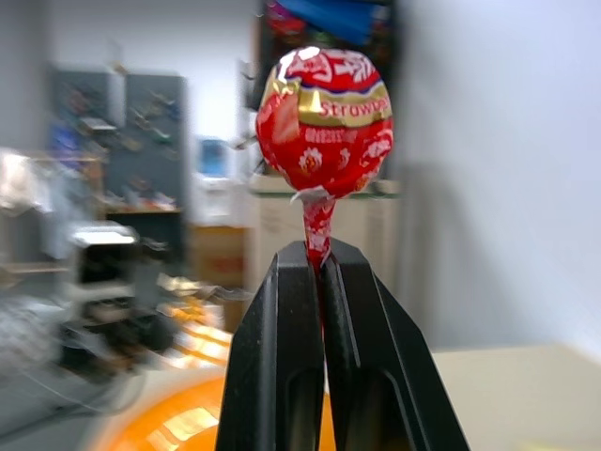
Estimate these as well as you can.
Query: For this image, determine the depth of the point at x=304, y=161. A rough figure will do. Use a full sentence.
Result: Looking through the camera, the point at x=304, y=161 is about 8 centimeters away.
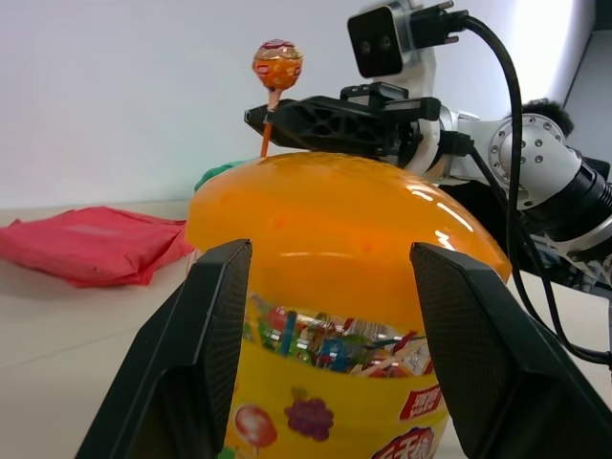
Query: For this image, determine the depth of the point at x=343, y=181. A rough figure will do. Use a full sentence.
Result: Looking through the camera, the point at x=343, y=181 is about 14 centimeters away.
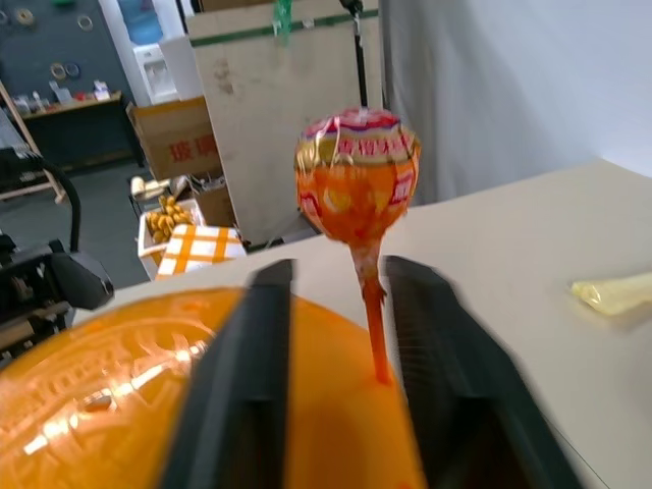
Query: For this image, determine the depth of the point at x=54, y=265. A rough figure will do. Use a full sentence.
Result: Looking through the camera, the point at x=54, y=265 is about 20 centimeters away.
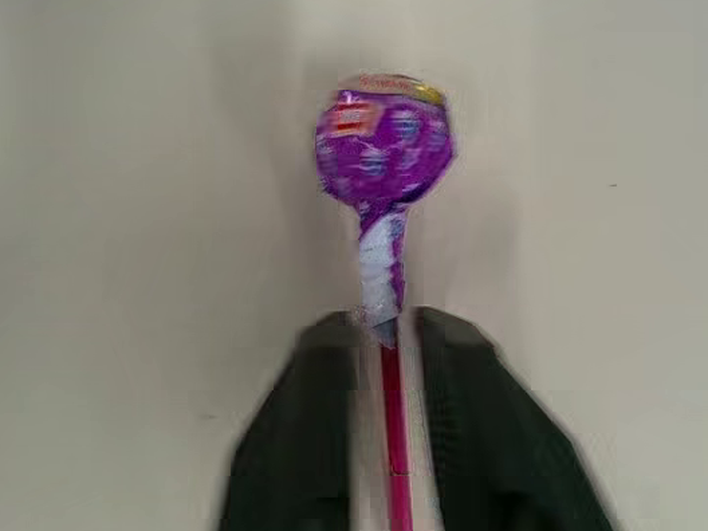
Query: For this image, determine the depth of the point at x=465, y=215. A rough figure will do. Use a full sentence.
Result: Looking through the camera, the point at x=465, y=215 is about 11 centimeters away.
